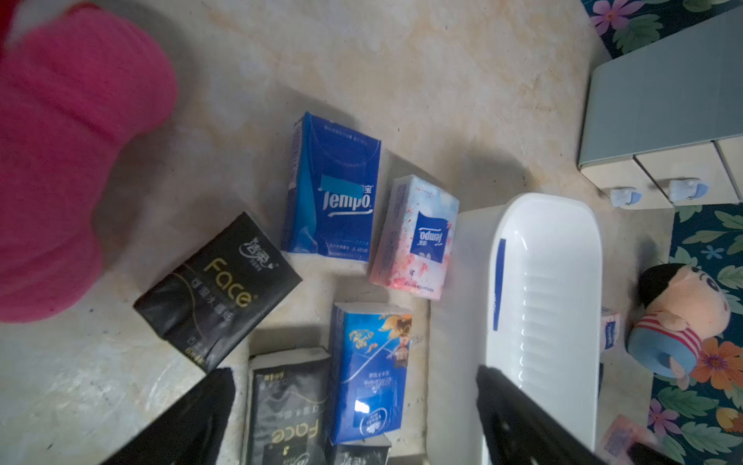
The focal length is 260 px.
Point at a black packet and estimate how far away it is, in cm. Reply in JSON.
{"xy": [207, 304], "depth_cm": 12.3}
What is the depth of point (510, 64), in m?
0.27
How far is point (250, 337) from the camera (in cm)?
15.5
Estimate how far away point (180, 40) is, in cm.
13.7
